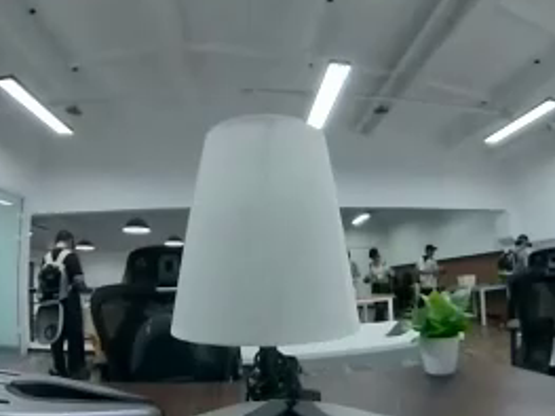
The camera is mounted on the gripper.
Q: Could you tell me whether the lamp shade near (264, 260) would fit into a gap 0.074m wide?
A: no
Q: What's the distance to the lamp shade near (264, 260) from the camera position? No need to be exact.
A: approx. 0.20m
